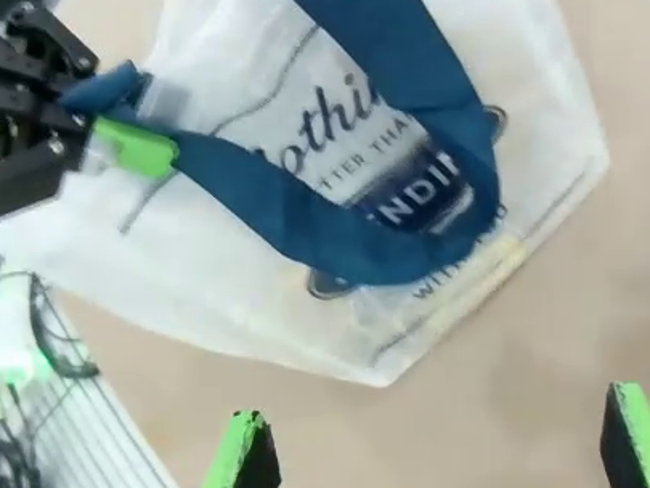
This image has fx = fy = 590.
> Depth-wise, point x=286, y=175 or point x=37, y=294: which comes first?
Point x=286, y=175.
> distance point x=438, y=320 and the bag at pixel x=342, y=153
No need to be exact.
8 in.
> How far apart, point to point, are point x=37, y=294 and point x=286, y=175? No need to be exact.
26 in.
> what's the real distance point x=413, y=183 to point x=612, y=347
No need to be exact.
9 in.
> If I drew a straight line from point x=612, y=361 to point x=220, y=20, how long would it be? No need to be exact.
13 in.
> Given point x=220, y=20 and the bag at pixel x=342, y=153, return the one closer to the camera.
Point x=220, y=20.
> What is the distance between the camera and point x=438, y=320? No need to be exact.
16 in.
